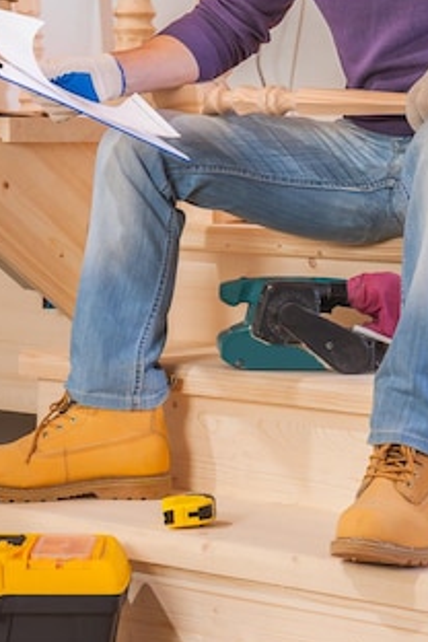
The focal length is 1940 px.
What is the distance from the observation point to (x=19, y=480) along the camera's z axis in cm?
248

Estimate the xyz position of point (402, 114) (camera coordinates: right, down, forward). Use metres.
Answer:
(0.25, -0.28, 2.57)

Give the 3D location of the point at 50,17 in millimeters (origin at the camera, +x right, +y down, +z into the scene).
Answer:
(-356, -659, 4188)

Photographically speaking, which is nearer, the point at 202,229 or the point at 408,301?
the point at 408,301

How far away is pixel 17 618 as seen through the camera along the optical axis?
2219 mm

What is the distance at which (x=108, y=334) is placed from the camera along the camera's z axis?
2.49 metres

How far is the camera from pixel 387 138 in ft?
8.58

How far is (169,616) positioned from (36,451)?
0.97ft

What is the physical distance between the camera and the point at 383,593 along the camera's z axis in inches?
82.7

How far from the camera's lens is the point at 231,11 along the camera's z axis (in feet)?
9.14

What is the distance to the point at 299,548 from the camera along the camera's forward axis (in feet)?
7.29

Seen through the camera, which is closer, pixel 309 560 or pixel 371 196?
pixel 309 560

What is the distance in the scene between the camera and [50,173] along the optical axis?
3.17m

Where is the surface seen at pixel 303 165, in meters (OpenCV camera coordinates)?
(0.12, -0.21, 2.57)

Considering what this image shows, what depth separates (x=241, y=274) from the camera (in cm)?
287

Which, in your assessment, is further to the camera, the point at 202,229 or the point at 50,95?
the point at 202,229

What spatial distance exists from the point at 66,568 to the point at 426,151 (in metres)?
0.63

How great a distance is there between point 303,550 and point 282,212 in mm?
552

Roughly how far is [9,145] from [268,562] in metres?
1.11

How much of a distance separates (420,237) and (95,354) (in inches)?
19.7

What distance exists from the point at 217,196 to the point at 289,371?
0.25m
